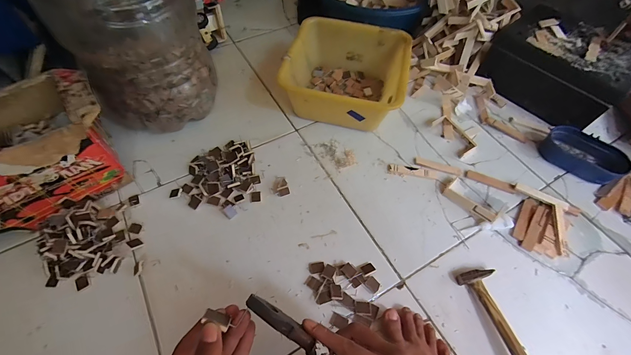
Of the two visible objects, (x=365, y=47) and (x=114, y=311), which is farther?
(x=365, y=47)

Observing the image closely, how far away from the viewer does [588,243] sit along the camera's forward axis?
55.5cm

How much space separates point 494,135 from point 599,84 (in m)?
0.207

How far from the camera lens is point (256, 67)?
31.42 inches

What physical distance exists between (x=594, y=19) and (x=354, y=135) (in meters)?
0.678

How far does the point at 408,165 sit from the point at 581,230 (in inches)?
13.61

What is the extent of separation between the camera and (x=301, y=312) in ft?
1.572

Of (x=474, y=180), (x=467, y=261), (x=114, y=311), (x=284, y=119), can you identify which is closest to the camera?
(x=114, y=311)

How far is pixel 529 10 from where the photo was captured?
73.4 cm

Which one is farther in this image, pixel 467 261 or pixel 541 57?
pixel 541 57

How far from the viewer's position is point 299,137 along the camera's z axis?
66.8 cm

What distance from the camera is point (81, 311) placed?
0.453 m

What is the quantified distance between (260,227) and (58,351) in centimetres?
35.1

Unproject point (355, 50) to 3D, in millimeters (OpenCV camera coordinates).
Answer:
(103, -331, 751)

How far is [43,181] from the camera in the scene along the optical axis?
0.472m

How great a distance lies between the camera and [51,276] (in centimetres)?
47.1

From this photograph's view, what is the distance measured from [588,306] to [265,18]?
3.458 feet

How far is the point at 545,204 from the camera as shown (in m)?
0.581

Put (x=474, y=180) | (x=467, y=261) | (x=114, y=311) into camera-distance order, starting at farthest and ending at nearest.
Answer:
(x=474, y=180)
(x=467, y=261)
(x=114, y=311)

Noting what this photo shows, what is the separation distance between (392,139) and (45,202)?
2.268 feet

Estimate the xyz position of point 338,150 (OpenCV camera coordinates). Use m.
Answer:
(0.052, -0.060, 0.649)

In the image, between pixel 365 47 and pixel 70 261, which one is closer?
pixel 70 261

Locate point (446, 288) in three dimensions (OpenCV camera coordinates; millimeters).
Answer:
(230, 194, 504)
